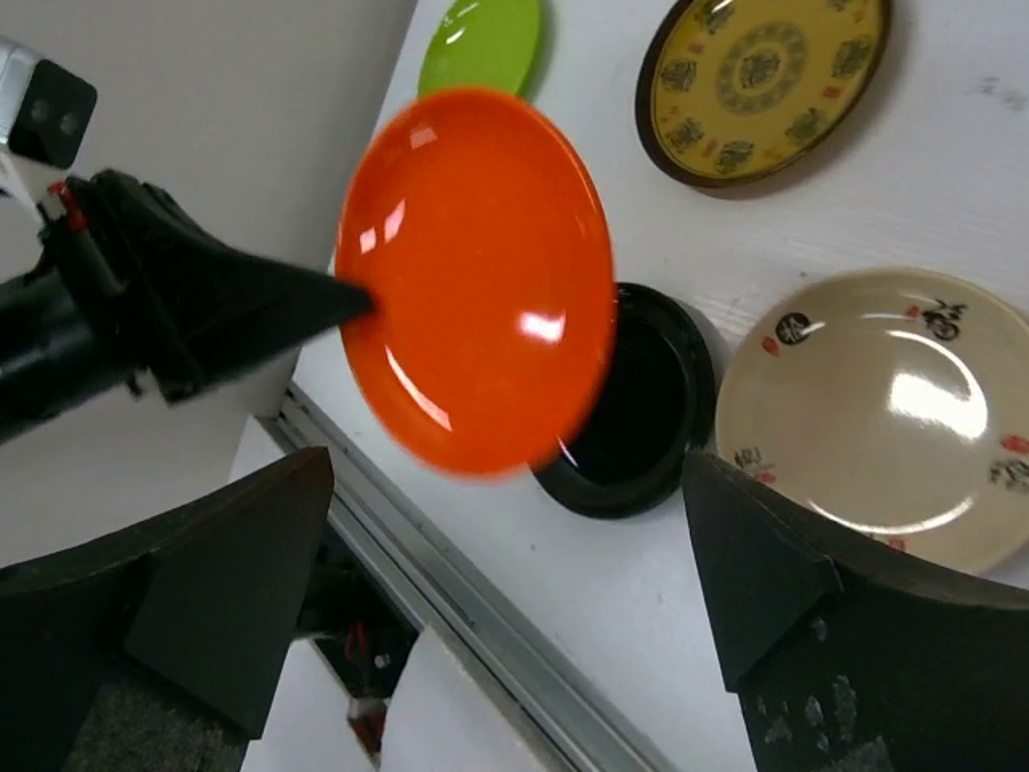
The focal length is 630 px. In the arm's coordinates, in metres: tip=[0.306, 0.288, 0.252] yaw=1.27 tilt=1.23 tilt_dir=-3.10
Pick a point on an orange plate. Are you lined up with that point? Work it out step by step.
Orange plate: pixel (473, 229)
Going straight down, the gripper lands at: (840, 492)
Gap right in the image ≈ -0.066 m
Gap up in the image ≈ 0.098 m
Image right, in the arm's axes = (cos(yaw), sin(yaw)) = (cos(1.27), sin(1.27)) = (0.296, 0.955)
Image up, in the arm's axes = (-sin(yaw), cos(yaw)) = (-0.955, 0.296)
Move = gap right * image right + gap up * image up = -0.066 * (0.296, 0.955) + 0.098 * (-0.955, 0.296) = (-0.113, -0.034) m
Goal = tip + move = (0.306, 0.288) + (-0.113, -0.034) = (0.193, 0.254) m
Length of the move = sqrt((-0.113)^2 + (-0.034)^2) = 0.118 m
Lined up (within 0.02 m)? 0.118 >= 0.02, so no
